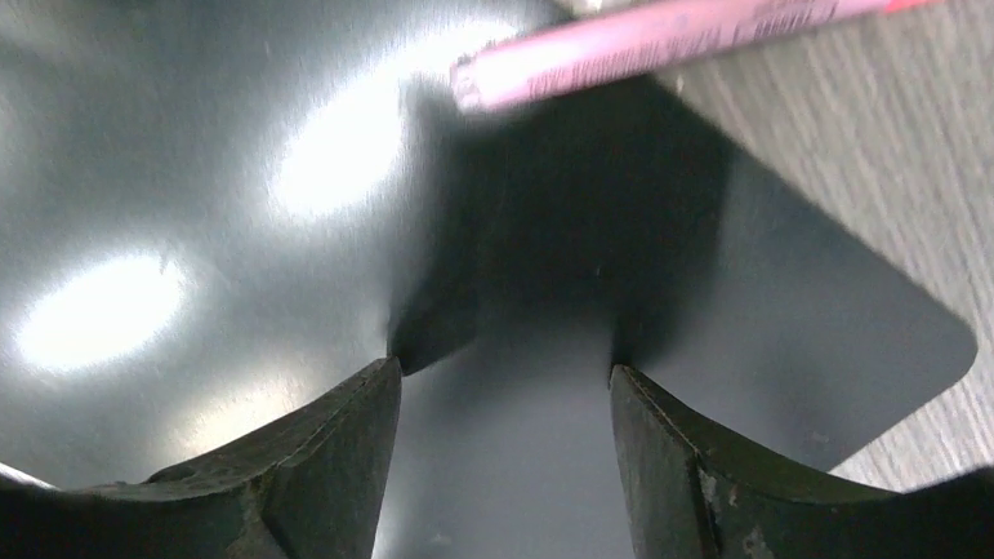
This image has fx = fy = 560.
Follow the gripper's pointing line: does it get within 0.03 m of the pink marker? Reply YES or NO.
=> NO.
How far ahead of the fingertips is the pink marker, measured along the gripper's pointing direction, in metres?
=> 0.028 m.
